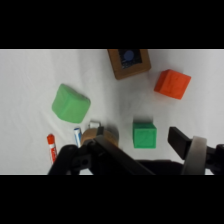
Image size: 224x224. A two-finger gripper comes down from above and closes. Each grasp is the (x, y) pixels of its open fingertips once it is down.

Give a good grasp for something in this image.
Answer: [[159, 99], [178, 69]]

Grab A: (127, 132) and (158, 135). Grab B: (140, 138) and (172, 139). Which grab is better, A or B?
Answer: A

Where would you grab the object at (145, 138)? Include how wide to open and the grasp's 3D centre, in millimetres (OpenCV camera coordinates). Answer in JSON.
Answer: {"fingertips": [[129, 134], [157, 134]], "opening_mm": 77, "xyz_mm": [85, 58, 336]}

